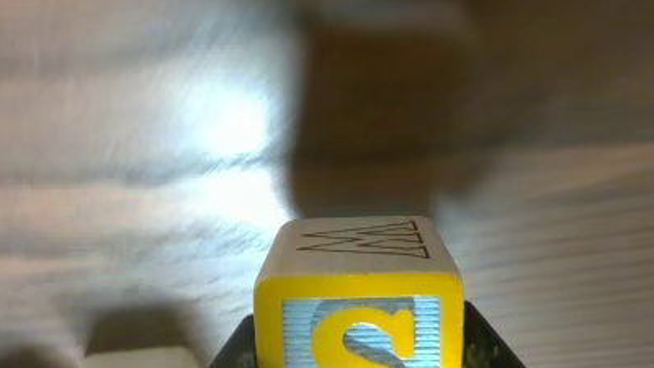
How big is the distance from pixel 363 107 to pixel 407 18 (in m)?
0.02

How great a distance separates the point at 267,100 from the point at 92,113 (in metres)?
0.03

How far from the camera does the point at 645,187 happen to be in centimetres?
10.7

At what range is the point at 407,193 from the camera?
110 millimetres

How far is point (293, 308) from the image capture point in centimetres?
7.8

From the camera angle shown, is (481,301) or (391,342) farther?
(481,301)

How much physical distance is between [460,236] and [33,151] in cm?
9.1

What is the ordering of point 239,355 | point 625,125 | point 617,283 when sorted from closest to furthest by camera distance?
1. point 239,355
2. point 625,125
3. point 617,283

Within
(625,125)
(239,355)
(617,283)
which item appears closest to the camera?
(239,355)

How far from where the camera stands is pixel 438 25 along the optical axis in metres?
0.09

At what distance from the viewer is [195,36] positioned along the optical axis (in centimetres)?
9.2

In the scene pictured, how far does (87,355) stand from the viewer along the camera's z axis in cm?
14.7

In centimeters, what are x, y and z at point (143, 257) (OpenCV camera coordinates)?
(-4.2, 1.7, 12.4)

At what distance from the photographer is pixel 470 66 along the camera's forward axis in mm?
93

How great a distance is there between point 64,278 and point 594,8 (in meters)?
0.13

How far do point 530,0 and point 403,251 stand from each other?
4.7 cm

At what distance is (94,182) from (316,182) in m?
0.05

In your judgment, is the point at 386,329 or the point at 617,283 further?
the point at 617,283

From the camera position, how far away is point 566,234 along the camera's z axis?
11.6cm

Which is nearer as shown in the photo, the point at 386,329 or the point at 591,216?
the point at 386,329

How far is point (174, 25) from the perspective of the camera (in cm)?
9.1

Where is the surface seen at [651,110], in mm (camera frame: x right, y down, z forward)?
(61, -14, 97)

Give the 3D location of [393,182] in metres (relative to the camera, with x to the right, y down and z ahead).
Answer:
(0.014, 0.000, 0.109)
